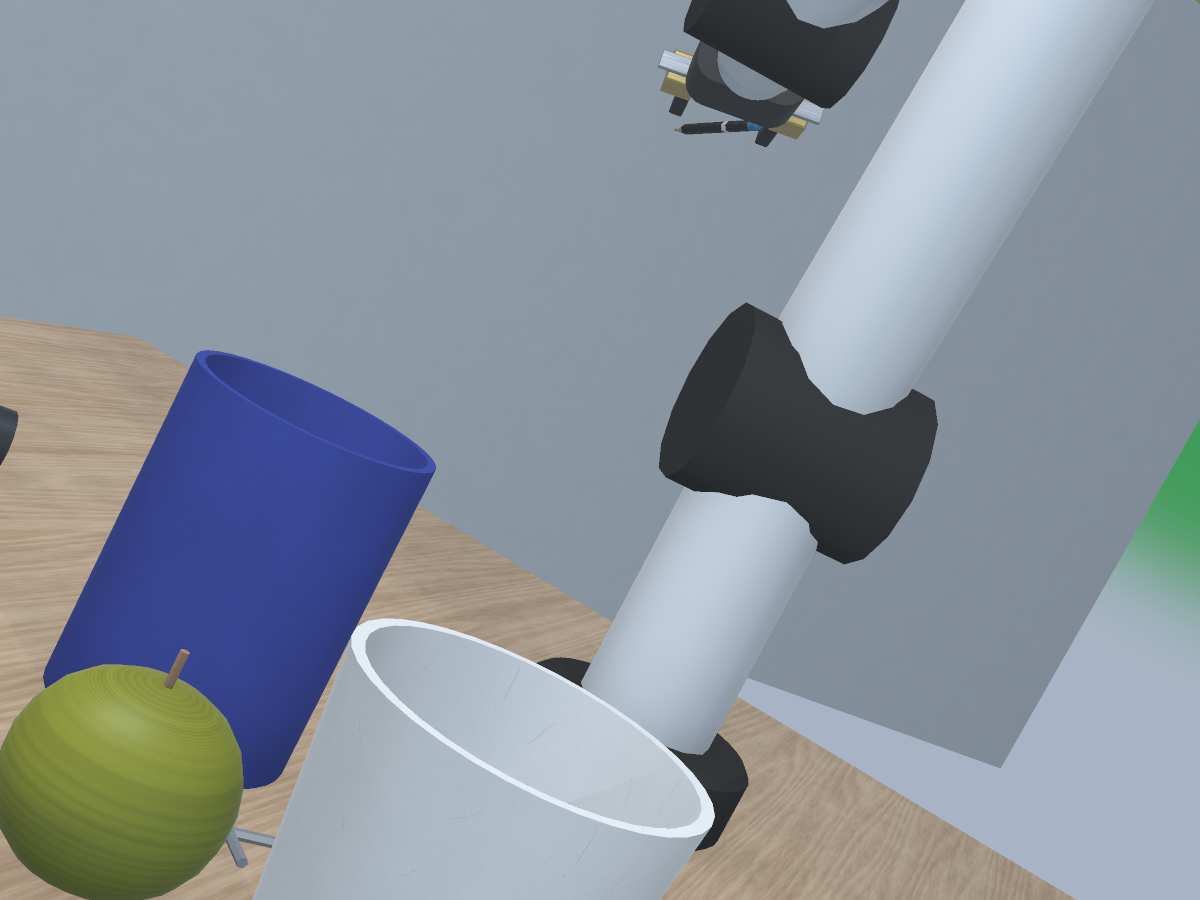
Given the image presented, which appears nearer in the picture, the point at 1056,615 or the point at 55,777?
the point at 55,777

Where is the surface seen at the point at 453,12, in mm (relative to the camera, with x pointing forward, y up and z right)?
(4064, 1091, -365)

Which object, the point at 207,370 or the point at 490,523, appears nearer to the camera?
the point at 207,370

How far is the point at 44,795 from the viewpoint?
0.385 meters

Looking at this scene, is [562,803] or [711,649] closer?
[562,803]

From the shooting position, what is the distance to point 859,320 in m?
0.623

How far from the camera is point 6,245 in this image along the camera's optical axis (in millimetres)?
3810

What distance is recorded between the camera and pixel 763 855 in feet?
2.313

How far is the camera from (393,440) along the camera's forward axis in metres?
0.554

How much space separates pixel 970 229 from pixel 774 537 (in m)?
0.140

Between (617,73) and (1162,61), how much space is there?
1.860 meters

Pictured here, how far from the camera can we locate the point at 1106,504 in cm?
558.4

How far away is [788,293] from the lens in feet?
15.606

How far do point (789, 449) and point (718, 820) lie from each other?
6.12 inches

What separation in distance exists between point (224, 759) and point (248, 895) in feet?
0.213

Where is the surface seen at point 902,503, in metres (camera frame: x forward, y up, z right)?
(0.638, -0.021, 0.119)

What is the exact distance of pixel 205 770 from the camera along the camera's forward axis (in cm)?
39.8
